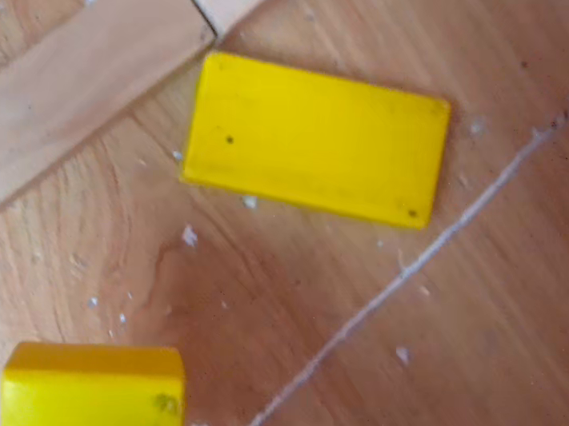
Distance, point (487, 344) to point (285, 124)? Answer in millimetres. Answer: Best guess: 79 mm.
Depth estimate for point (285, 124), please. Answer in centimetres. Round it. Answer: That's 14 cm.
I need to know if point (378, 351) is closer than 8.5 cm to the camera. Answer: no
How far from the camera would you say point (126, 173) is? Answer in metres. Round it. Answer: I'd say 0.14 m.
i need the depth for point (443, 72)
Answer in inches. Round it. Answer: 7 in, roughly.
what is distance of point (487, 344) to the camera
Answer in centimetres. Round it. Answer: Close to 17 cm.
